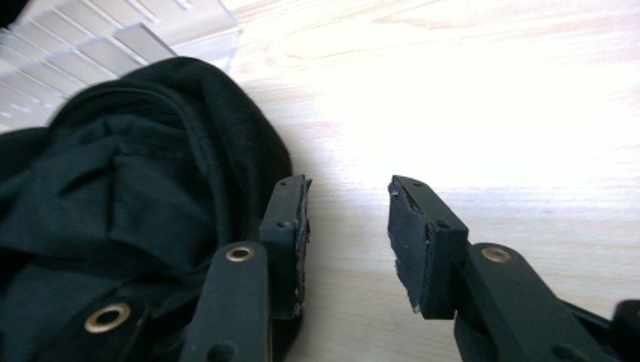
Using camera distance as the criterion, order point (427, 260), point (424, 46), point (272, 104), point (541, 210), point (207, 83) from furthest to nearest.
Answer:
1. point (272, 104)
2. point (424, 46)
3. point (207, 83)
4. point (541, 210)
5. point (427, 260)

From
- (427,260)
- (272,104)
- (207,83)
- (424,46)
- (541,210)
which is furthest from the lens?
(272,104)

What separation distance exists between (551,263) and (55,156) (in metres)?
0.225

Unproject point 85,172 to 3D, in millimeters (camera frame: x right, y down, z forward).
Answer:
(-106, -4, 147)

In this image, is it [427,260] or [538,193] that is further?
[538,193]

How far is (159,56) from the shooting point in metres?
0.213

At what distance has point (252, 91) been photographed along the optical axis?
9.15 inches

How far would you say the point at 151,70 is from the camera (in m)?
0.189

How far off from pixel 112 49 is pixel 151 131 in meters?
0.073

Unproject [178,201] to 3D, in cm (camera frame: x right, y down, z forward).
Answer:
(-6.2, 0.9, 14.5)

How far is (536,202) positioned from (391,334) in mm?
80

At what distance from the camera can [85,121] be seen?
0.212 metres

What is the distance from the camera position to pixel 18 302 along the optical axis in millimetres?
152

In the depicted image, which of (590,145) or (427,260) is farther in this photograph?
(590,145)

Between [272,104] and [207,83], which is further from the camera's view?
[272,104]

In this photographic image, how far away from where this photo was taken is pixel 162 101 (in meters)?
0.176

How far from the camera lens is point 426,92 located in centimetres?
17.3

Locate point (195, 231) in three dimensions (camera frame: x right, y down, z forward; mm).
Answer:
(-53, 22, 141)

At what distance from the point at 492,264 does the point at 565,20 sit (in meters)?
0.154

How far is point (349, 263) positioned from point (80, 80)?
252 mm

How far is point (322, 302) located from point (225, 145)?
0.085 metres

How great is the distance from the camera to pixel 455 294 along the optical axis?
0.243 ft

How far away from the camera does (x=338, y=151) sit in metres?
0.183
